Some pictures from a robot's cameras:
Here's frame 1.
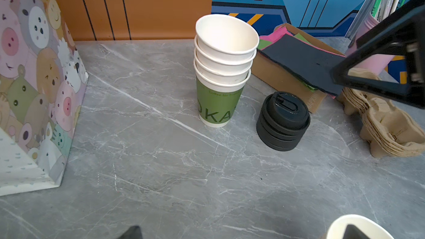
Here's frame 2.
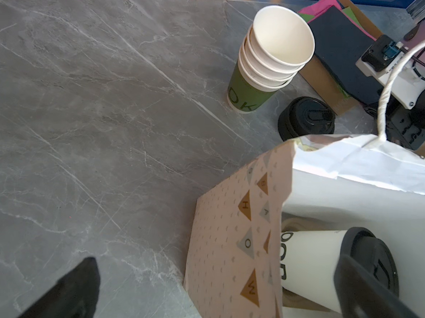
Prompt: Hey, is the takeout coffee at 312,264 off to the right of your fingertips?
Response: Yes

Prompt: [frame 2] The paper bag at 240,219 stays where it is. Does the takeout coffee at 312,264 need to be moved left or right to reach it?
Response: Left

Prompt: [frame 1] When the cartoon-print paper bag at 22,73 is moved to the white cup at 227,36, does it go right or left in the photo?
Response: Right

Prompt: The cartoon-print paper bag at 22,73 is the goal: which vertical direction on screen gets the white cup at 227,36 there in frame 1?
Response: Down

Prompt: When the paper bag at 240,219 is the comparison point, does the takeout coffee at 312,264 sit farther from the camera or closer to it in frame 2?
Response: Farther

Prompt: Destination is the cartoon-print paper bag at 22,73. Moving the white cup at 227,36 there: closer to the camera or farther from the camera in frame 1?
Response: Closer

